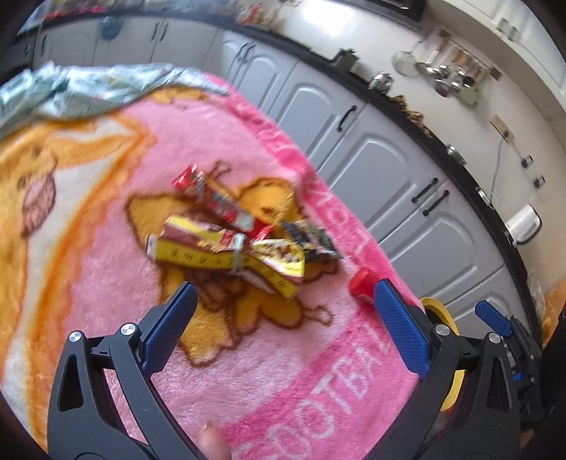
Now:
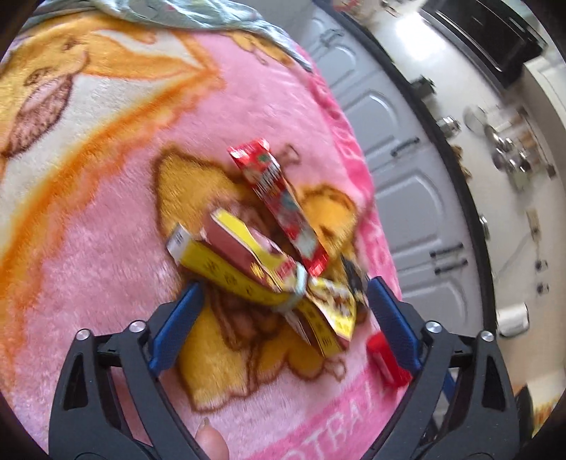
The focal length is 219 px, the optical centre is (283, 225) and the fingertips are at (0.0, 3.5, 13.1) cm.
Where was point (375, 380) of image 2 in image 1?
[376, 321]
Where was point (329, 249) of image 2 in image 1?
[271, 220]
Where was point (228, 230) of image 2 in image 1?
[175, 227]
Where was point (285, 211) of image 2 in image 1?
[220, 205]
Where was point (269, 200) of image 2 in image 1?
[207, 202]
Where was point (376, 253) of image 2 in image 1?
[330, 214]
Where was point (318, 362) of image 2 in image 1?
[295, 312]
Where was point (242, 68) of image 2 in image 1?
[166, 121]
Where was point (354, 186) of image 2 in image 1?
[287, 169]
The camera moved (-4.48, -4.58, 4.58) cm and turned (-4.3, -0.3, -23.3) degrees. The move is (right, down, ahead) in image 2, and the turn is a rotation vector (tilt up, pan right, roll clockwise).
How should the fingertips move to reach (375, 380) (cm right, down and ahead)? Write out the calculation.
Match in image 1: (376, 321)
Lens distortion: too large to triangulate
Estimated depth ≈ 18.6 cm
Right of the camera ≈ 10.7 cm
Down from the camera ≈ 17.9 cm
Offset = (right, down, depth) − fingertips = (10.7, 17.9, 18.6) − (0.0, 3.5, 13.1) = (10.7, 14.4, 5.5) cm
Between the fingers? no
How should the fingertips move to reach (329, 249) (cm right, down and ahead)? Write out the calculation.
Match in image 1: (271, 220)
Lens distortion: small
With the camera's turn undone = (271, 220) rotated by (4.3, 0.3, 23.3) degrees = (278, 200)
Shift in x = 278 − 329 = -51 px
Pixels from centre = 278 − 283 = -5 px
Depth = (focal length × move right − pixels from centre × move ahead) / shift = (219 × (-4.48) − (-5) × 4.58) / (-51) = (-981.12 − (-22.9)) / (-51) = -958.22 / (-51) = 18.8 cm
Right of the camera ≈ 4.1 cm
Down from the camera ≈ 2.1 cm
Offset = (right, down, depth) − fingertips = (4.1, 2.1, 18.8) − (0.0, 3.5, 13.1) = (4.1, -1.4, 5.7) cm
Between the fingers? no
